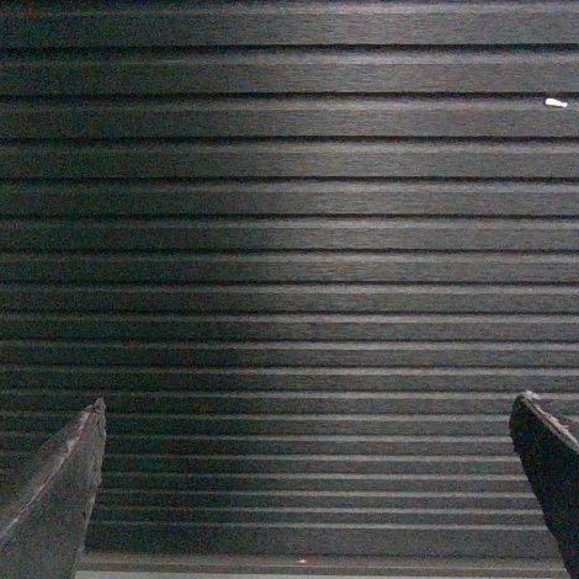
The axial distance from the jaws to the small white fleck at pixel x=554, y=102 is 8 in.
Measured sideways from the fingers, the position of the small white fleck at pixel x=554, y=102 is 6 in to the right.
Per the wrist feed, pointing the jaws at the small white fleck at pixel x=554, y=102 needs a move up.
